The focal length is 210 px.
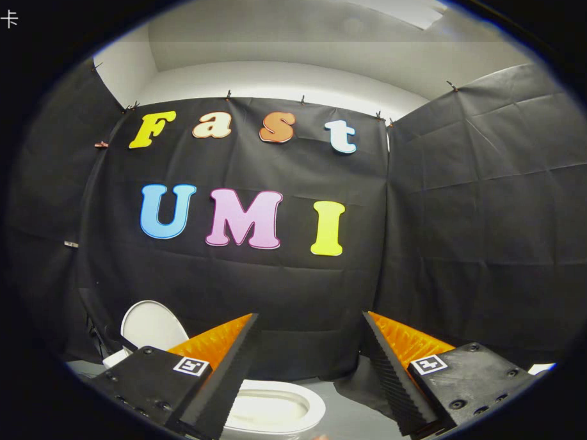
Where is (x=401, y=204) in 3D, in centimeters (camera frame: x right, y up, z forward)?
(57.6, 10.0, 100.3)

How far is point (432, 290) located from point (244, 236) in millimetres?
934

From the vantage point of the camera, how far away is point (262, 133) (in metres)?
1.040

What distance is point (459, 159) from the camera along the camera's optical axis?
658 millimetres

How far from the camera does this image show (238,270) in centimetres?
93.8

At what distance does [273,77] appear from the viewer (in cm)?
136.7

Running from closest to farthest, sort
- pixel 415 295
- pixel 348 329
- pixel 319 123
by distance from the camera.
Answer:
pixel 415 295, pixel 348 329, pixel 319 123

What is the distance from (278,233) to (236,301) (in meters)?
0.443

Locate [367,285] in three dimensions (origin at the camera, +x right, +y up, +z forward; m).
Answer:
(0.393, -0.410, 1.017)

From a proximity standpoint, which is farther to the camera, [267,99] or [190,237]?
[267,99]

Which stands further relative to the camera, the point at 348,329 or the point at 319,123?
the point at 319,123

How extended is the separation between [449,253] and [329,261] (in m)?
0.586

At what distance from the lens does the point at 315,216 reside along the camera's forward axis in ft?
3.351

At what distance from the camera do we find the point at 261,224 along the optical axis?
98.0 cm

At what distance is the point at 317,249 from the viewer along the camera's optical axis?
100.2 centimetres

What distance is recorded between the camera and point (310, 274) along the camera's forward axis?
983mm

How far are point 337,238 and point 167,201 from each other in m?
0.908

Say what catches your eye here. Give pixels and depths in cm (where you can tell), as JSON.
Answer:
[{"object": "toilet bowl", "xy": [276, 410]}, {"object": "wall", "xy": [475, 215], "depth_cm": 58.6}, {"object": "floor", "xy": [353, 419]}, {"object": "toilet lid", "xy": [152, 325]}]
